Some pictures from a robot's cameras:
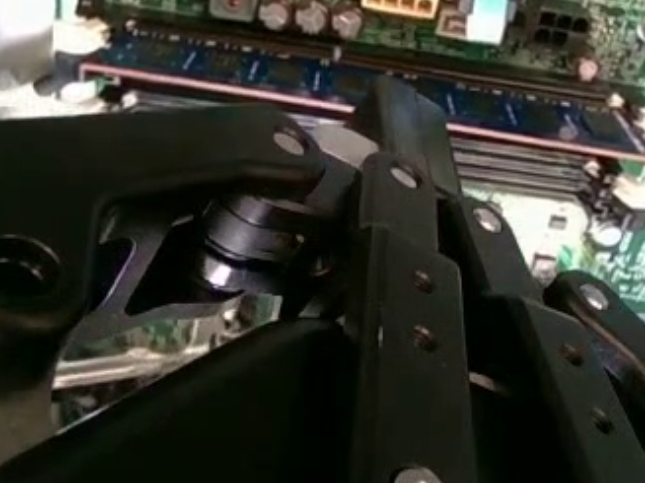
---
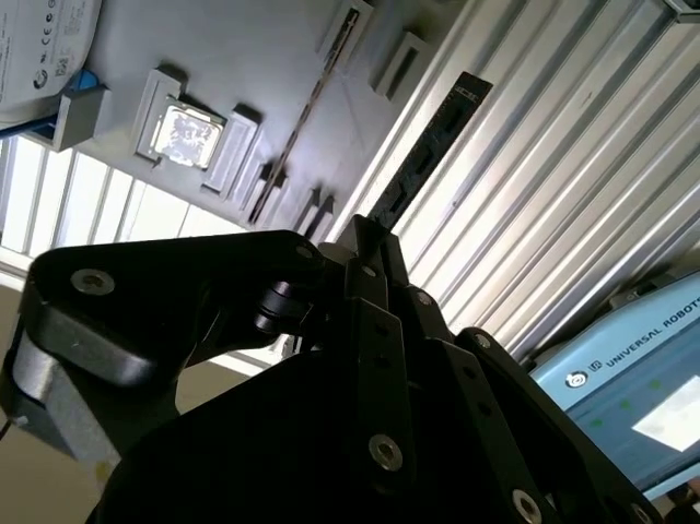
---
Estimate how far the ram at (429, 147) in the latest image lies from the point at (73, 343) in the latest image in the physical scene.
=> roughly 4.6 inches
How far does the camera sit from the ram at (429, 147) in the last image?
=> 5.7 inches, roughly.
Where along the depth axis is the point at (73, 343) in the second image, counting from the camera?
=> Depth: 2.6 inches.
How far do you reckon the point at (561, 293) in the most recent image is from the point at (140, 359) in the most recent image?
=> About 13.3 inches, straight-line.
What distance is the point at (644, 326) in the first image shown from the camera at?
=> Looks like 4.5 inches.
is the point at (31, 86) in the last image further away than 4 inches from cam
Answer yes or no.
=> Yes
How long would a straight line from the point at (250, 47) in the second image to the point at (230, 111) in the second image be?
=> Looks like 1.5 inches.
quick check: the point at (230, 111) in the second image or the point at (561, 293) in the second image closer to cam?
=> It's the point at (230, 111) in the second image.
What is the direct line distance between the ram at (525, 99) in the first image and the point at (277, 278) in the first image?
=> 4.3 inches or so.
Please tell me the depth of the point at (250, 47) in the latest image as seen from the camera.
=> The point at (250, 47) in the latest image sits about 9.6 inches away.
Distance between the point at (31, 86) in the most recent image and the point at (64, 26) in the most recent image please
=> Just about 1.3 inches.
